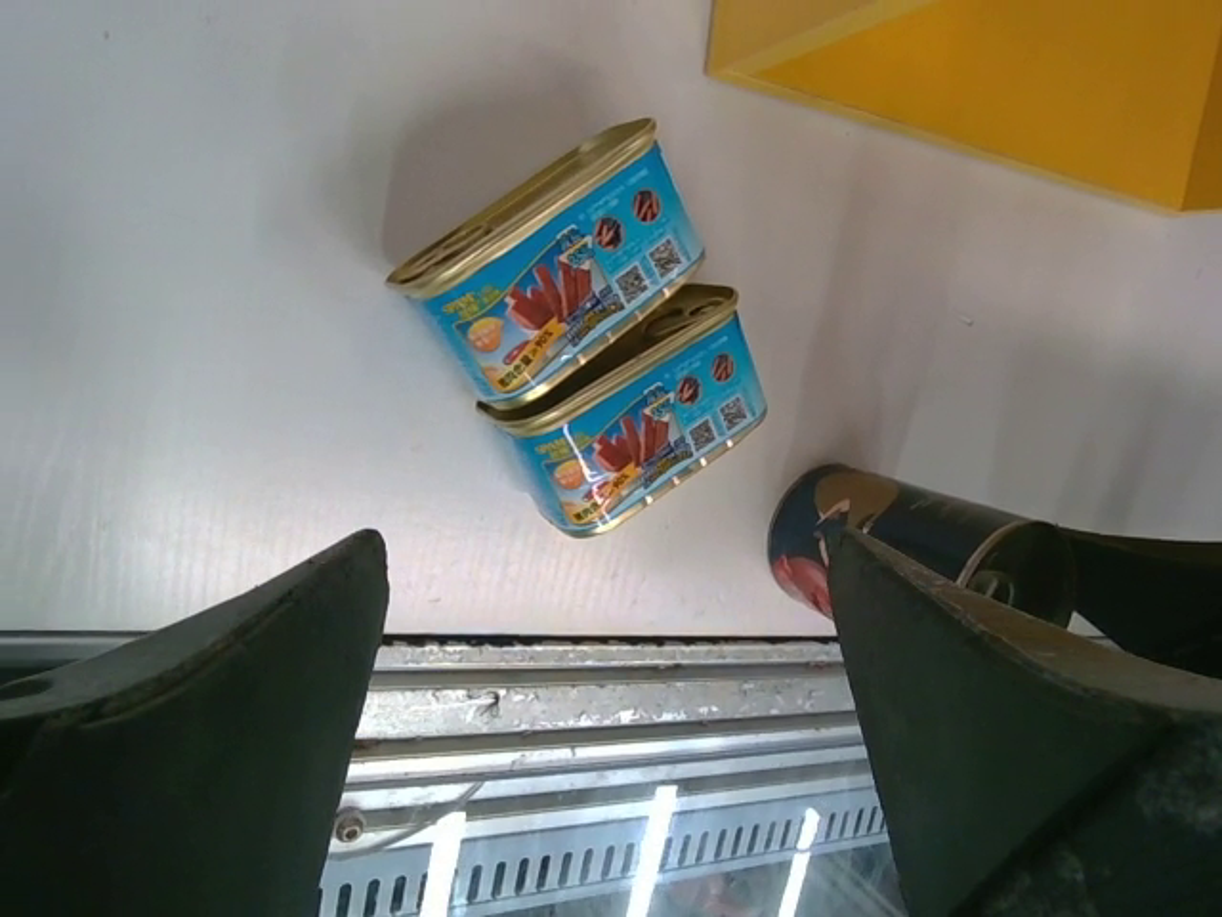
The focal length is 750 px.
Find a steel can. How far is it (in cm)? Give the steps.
Location: (669, 396)
Endpoints: (528, 476), (747, 350)
Size in the image = sqrt((747 - 528)^2 + (476 - 350)^2) = 253 px
Actual size: about 9.2 cm
Distance = focal length * actual size / size in the image = 750 * 9.2 / 253 = 27.3 cm
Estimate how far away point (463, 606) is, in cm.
29.7
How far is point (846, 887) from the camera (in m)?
0.441
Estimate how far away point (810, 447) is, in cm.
36.2
